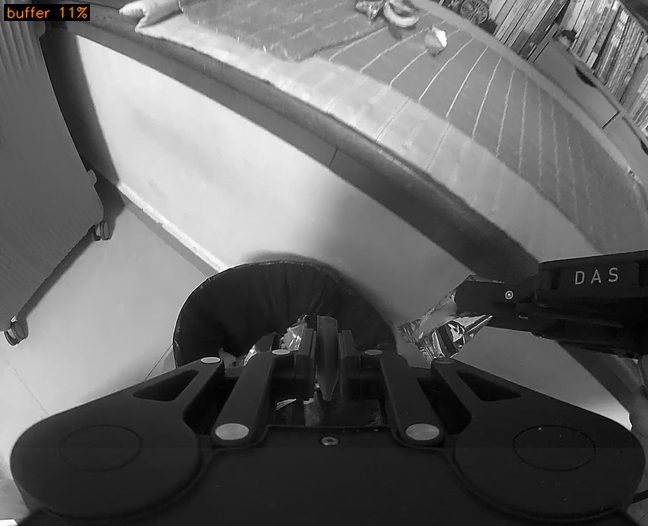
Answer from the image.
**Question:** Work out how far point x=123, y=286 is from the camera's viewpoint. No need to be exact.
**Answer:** ~76 cm

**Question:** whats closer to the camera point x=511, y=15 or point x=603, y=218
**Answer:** Point x=603, y=218

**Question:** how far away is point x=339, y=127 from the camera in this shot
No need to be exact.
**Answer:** ~24 cm

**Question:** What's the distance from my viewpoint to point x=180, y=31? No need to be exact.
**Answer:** ~24 cm

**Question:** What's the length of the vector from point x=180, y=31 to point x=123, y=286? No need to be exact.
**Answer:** ~71 cm

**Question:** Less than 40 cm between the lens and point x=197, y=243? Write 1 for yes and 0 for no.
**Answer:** 0

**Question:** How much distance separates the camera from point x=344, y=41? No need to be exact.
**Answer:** ~29 cm

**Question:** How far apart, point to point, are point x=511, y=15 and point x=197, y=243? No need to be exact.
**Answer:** ~93 cm

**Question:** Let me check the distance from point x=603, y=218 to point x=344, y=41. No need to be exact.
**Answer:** ~39 cm

